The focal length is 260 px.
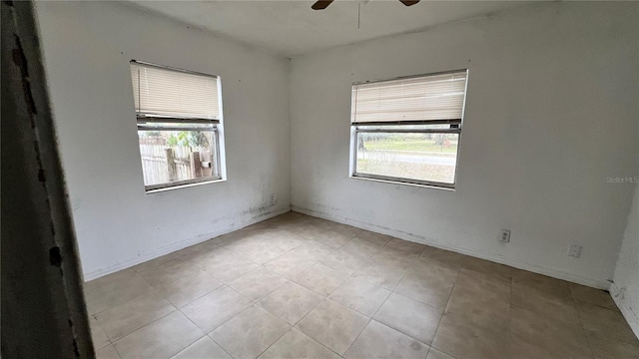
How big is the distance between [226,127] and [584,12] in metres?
3.59

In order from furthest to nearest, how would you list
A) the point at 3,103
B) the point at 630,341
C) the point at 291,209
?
the point at 291,209 > the point at 630,341 > the point at 3,103

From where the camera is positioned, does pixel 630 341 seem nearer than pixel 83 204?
Yes

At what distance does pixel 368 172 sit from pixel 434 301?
1844mm

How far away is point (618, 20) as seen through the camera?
2.04m

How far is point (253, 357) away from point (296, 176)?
9.45 ft

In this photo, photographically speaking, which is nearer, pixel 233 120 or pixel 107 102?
pixel 107 102

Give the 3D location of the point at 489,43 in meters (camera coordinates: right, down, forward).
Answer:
(1.65, -1.32, 2.52)

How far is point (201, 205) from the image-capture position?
3.15 metres

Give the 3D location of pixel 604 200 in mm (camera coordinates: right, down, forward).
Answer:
(2420, 182, 2215)

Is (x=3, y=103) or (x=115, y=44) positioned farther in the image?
(x=115, y=44)

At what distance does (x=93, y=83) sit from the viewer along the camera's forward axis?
221 centimetres

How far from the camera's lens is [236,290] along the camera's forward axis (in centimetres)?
225

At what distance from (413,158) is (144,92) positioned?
9.82 feet

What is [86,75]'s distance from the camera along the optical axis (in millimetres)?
2172

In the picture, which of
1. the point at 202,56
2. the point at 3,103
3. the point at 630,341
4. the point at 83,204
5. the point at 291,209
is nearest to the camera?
the point at 3,103

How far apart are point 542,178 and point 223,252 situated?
3294 millimetres

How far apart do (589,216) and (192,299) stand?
3.47 metres

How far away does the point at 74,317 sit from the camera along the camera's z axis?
0.40m

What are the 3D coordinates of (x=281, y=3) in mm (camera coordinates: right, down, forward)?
(-339, -1553, 2299)

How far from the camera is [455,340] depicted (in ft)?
5.76

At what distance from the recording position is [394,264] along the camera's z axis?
2.71m

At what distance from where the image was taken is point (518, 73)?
2416 millimetres
